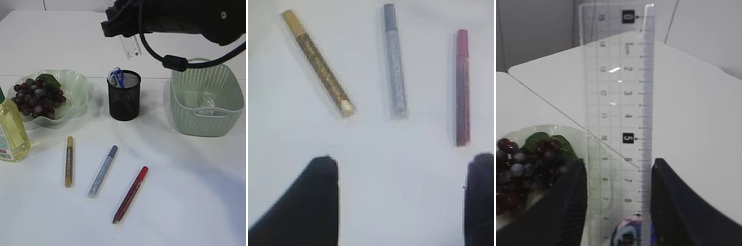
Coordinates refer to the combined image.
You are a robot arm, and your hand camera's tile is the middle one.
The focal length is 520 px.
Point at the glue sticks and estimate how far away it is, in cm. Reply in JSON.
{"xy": [393, 73], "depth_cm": 54.2}
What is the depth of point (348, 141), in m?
0.510
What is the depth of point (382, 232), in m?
0.481
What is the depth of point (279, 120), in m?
0.507
